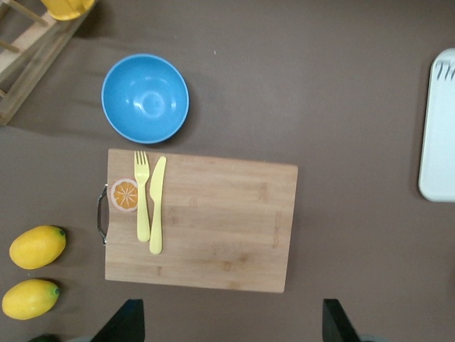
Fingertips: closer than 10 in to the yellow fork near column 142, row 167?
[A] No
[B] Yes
A
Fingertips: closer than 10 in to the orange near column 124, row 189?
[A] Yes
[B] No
B
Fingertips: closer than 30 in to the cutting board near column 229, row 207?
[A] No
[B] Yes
B
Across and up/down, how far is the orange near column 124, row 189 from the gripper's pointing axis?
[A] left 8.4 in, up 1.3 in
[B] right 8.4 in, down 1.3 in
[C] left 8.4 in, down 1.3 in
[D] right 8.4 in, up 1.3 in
A
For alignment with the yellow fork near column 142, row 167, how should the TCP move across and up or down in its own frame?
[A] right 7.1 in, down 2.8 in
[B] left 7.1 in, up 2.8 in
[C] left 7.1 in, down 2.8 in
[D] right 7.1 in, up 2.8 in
B
